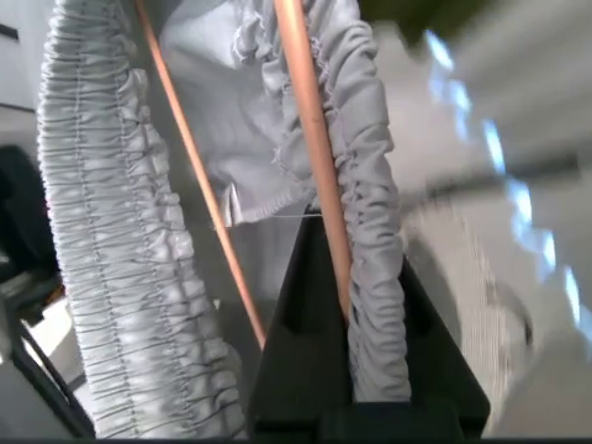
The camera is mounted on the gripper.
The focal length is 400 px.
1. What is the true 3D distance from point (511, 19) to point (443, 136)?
approximately 40.3 cm
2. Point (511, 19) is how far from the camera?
approximately 104.6 cm
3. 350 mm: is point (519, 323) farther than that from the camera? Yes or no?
yes
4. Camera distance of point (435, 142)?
approximately 133.9 cm
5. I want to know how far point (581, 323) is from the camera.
approximately 151.6 cm
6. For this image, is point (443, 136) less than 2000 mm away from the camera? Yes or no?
yes
